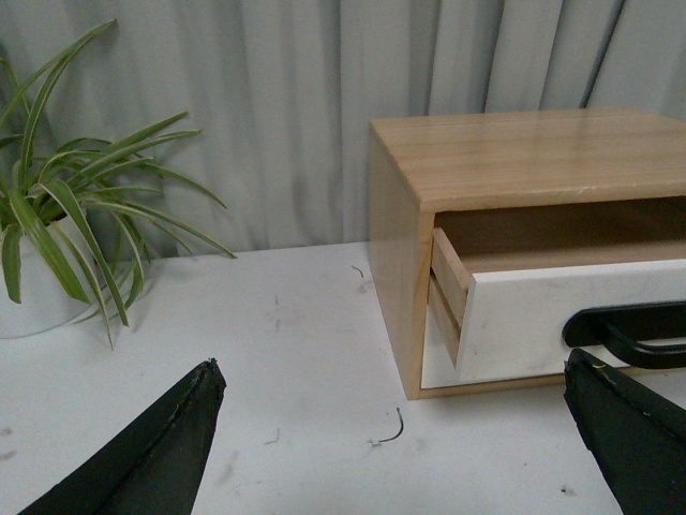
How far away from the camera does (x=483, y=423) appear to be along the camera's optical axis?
1.270 ft

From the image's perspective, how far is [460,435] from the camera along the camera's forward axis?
376 mm

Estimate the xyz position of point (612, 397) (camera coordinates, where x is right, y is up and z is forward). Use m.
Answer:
(0.053, -0.026, 0.084)

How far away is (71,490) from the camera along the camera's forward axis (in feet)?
0.206

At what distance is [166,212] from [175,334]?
18.9 cm

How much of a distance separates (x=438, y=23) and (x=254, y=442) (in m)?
0.505

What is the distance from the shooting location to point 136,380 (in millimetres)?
439

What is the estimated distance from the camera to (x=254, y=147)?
572 millimetres

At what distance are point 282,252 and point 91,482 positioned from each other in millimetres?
608

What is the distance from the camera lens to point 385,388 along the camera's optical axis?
42.4cm

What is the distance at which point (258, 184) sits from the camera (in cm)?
60.0

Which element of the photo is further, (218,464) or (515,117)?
(515,117)

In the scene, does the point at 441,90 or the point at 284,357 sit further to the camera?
the point at 441,90

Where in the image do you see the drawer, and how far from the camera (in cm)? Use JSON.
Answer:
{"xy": [536, 323], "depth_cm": 25.2}

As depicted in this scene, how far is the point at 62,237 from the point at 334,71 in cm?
36.3

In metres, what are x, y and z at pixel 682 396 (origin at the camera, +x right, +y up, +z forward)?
(0.327, -0.128, 0.409)

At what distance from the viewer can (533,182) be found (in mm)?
320
